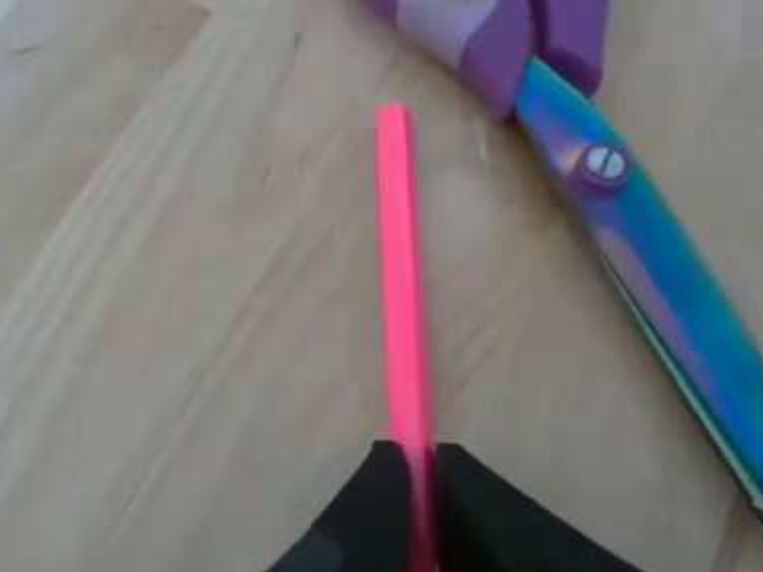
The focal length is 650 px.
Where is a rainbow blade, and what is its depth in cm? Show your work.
Location: (692, 327)
Opposite edges: (660, 355), (734, 309)
Apparent size = √((734 − 660)² + (355 − 309)²) = 87 px
True size ≈ 1.3 cm
Distance = focal length × true size / apparent size = 650 × 1.3 / 87 = 9.7 cm
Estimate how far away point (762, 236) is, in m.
0.105
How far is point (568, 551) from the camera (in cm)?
6.9
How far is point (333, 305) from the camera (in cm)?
10.8
